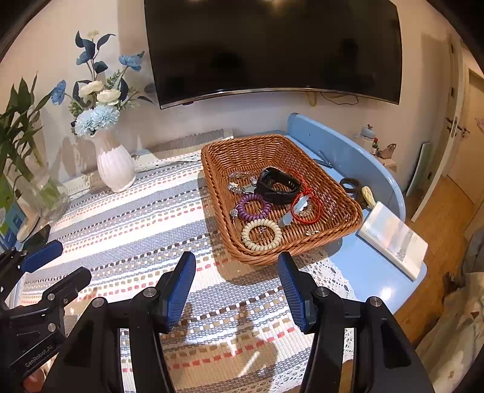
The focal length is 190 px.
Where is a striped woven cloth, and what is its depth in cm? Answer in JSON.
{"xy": [236, 339], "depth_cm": 17.5}
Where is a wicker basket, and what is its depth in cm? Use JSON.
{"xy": [253, 153], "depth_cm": 40.8}
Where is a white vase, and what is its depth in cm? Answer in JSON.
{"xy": [115, 161], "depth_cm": 35.1}
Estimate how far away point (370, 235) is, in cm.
24.1
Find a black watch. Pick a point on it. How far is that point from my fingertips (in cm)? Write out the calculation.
Where the fingertips would meet: pixel (239, 257), depth: about 12.9 cm
Black watch: pixel (271, 175), depth: about 30.2 cm
Ahead = object depth - fingertip depth = 30.2 - 12.9 = 17.3 cm
Right of the fingertips: about 5.4 cm
Down from the fingertips: about -8.8 cm
Distance = sqrt(ahead^2 + right^2 + down^2) = sqrt(17.3^2 + 5.4^2 + (-8.8)^2) = 20.1 cm
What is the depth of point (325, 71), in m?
0.382
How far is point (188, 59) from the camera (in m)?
0.292
